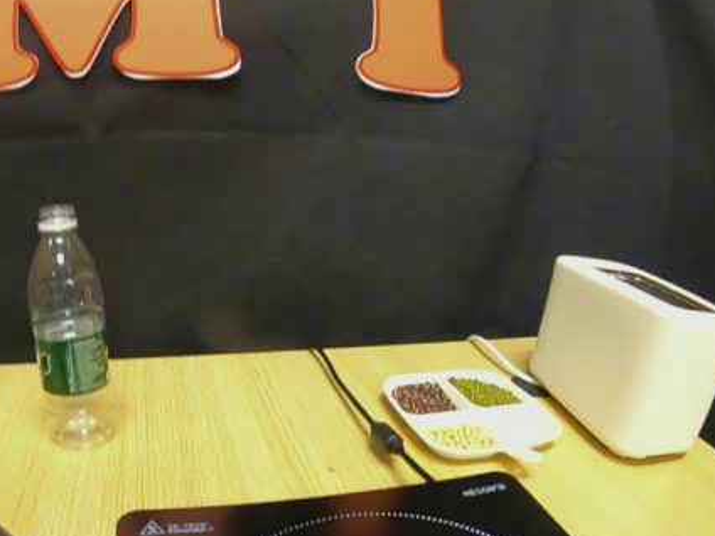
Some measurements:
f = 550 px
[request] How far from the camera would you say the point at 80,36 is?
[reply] 49.5 centimeters
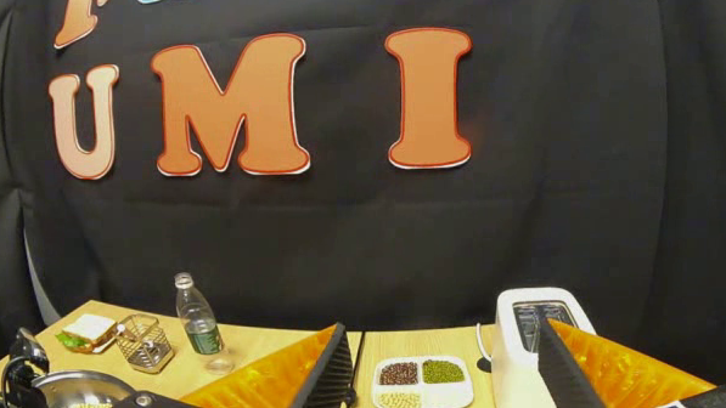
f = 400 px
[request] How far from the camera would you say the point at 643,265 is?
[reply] 69.5 centimeters
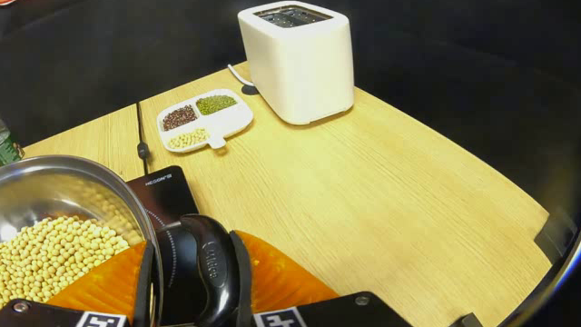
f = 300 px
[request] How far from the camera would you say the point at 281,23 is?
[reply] 33.3 centimeters
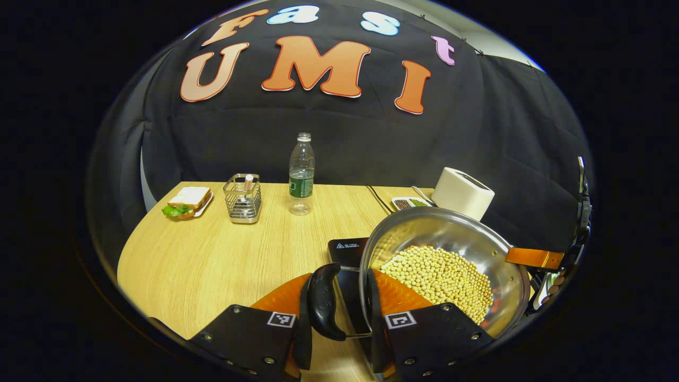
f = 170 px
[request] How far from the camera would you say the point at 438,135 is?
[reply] 66.0 centimeters
